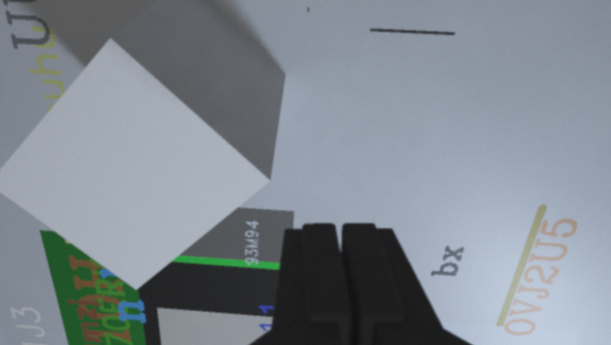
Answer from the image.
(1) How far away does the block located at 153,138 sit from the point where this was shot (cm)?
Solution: 12.1 centimetres
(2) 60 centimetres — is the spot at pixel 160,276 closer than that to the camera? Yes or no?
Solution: yes
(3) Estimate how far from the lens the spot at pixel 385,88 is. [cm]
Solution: 19.7 centimetres
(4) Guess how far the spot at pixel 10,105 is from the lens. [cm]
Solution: 20.3 centimetres
